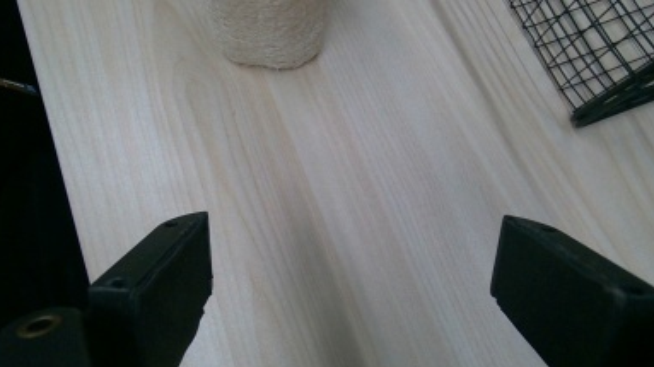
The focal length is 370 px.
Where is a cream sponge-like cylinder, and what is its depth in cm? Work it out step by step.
Pixel: (272, 29)
Endpoints: (217, 34), (323, 34)
Size in pixels = 323 − 217 = 106 px
Physical size ≈ 5.0 cm
Distance = focal length × physical size / size in pixels = 370 × 5.0 / 106 = 17.5 cm
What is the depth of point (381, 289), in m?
0.164
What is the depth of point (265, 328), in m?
0.159
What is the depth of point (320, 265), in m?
0.166
